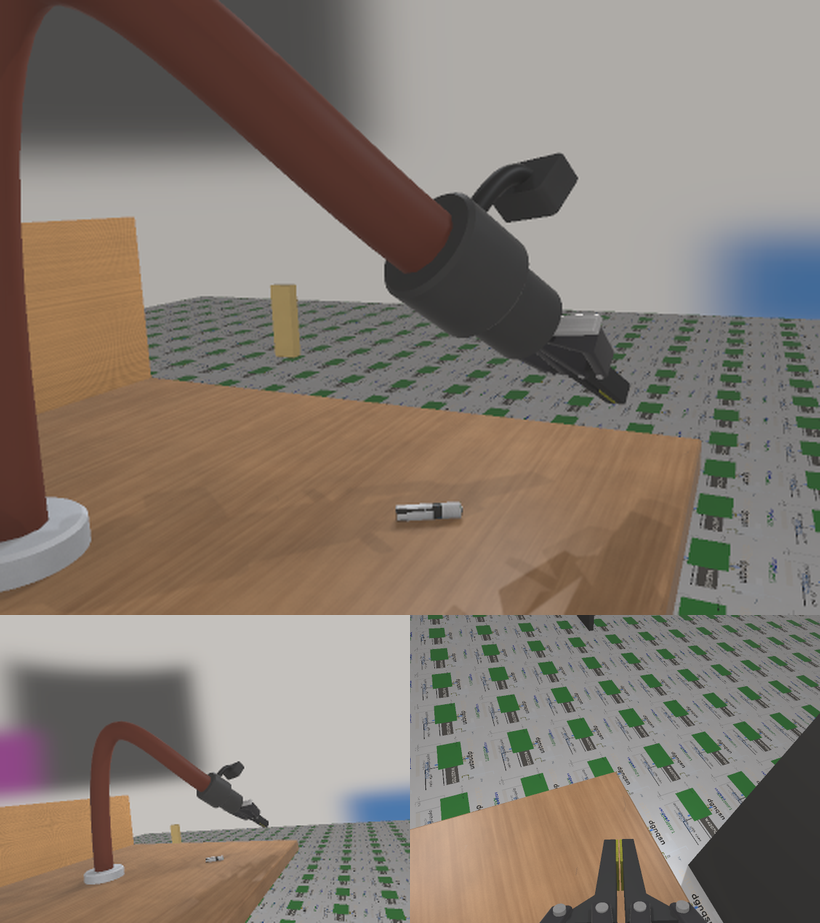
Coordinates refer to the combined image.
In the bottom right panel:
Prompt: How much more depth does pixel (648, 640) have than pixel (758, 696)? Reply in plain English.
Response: Compared with pixel (758, 696), pixel (648, 640) is farther from the lens by 32 cm.

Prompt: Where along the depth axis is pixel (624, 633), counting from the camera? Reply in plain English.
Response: From where the picture was taken, pixel (624, 633) is about 199 cm away.

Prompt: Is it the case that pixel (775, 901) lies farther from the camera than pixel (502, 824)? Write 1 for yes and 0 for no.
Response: 1

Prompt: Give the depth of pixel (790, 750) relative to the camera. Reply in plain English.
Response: The distance between the camera and pixel (790, 750) comes out to 47 cm.

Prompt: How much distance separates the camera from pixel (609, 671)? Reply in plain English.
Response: From the lens, pixel (609, 671) is about 162 cm away.

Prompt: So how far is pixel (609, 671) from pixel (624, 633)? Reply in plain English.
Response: As the crow flies, pixel (609, 671) to pixel (624, 633) is 57 cm.

